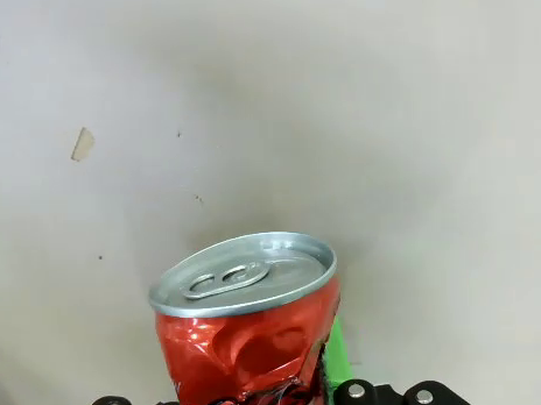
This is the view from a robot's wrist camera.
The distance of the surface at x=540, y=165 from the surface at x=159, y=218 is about sixteen centimetres.
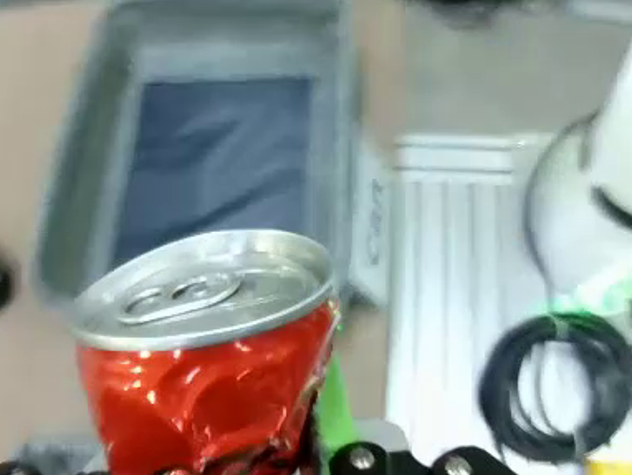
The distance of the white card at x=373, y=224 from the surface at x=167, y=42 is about twenty-seven centimetres.
